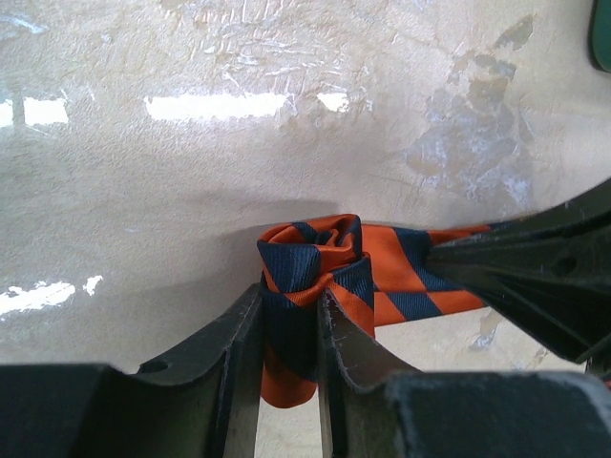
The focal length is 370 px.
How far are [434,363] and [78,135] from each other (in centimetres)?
22.2

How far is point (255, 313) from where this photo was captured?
0.367ft

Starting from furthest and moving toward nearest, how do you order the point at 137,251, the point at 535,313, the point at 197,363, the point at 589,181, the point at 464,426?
the point at 589,181 → the point at 535,313 → the point at 137,251 → the point at 197,363 → the point at 464,426

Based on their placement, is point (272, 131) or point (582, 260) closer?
point (582, 260)

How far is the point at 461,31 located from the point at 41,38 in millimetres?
186

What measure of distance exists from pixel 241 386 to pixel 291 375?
0.142 ft

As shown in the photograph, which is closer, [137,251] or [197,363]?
[197,363]

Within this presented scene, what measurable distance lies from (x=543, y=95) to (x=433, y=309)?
148 mm

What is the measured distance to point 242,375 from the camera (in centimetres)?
9.0

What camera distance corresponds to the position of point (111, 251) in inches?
5.64

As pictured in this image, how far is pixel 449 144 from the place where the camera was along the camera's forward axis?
203 millimetres

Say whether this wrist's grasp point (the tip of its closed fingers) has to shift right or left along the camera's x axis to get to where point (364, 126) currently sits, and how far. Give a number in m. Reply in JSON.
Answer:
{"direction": "right", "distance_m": 0.033}

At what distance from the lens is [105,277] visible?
144 mm

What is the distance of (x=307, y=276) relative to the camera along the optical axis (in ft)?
0.417

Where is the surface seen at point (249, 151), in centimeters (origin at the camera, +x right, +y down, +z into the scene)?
(-2.6, -3.4, 15.8)

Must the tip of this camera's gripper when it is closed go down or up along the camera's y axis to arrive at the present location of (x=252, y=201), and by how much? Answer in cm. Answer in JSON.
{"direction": "up", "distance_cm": 3.8}

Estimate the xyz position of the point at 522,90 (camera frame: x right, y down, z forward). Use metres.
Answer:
(0.125, -0.084, 0.218)

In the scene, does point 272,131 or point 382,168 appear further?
point 382,168

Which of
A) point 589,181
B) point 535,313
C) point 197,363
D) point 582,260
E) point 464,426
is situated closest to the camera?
point 464,426

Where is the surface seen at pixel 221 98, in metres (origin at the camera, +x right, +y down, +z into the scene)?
(-0.037, -0.054, 0.149)

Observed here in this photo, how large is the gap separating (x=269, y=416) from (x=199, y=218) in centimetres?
10.8

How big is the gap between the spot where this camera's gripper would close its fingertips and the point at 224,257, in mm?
36

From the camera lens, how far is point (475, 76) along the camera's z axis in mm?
202

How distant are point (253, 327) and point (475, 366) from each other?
20.0cm

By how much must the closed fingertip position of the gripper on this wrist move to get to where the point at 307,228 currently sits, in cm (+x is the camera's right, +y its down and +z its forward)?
(0.7, -2.6, 1.2)

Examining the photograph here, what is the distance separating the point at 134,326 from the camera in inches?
5.99

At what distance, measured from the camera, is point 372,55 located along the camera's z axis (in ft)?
0.570
